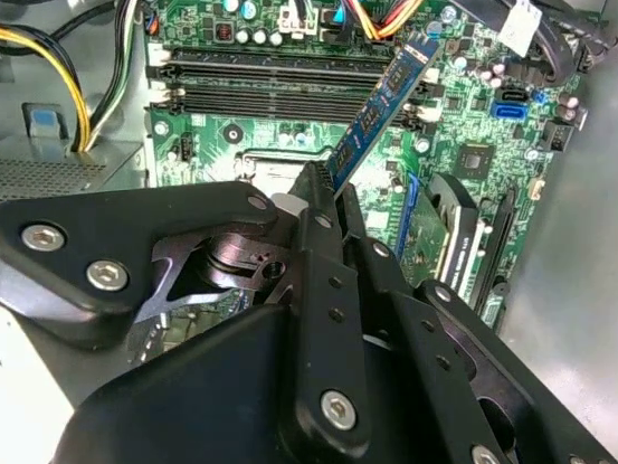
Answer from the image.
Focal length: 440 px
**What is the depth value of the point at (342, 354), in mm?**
77 millimetres

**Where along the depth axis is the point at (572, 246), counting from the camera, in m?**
0.257 metres

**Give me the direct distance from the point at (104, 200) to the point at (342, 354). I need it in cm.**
5.5 centimetres

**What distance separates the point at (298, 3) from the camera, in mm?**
196 millimetres

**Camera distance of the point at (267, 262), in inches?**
4.6 inches

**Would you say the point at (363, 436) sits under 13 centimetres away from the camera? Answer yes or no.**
Yes

